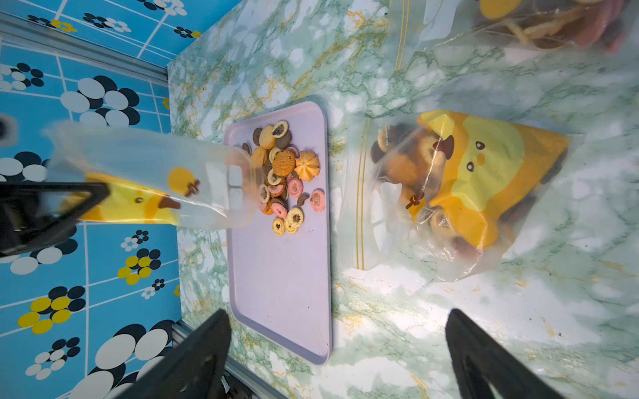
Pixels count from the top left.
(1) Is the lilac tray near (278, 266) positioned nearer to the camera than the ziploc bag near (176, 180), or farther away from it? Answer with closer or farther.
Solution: farther
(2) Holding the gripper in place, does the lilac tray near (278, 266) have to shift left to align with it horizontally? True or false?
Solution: false
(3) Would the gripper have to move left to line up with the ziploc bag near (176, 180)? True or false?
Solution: true
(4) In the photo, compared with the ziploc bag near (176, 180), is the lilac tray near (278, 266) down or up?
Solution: down
